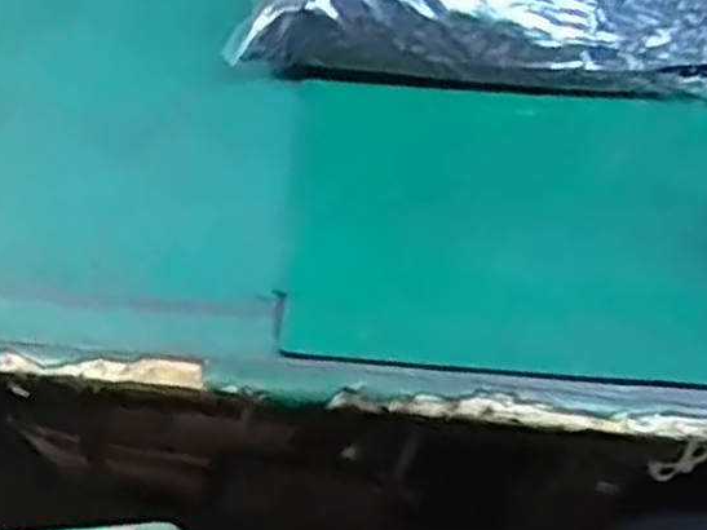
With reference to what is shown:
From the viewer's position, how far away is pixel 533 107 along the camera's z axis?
617 mm

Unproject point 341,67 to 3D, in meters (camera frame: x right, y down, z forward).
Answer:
(-0.007, -0.119, 0.602)

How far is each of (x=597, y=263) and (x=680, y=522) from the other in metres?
0.161

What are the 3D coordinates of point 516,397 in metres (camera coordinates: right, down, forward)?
(0.083, 0.067, 0.522)

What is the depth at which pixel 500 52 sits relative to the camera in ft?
1.913

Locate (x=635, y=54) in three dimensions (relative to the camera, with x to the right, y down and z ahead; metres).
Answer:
(0.165, -0.123, 0.593)

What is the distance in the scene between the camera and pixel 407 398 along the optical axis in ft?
1.723

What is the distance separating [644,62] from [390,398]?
0.251 meters

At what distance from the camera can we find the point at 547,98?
23.99 inches

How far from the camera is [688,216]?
566mm

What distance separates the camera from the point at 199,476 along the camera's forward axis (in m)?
1.091

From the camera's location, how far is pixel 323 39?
0.584 metres

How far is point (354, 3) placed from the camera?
57.0 cm

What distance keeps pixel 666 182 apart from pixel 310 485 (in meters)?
0.585

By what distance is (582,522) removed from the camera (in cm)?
95.4

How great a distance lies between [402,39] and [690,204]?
0.186m
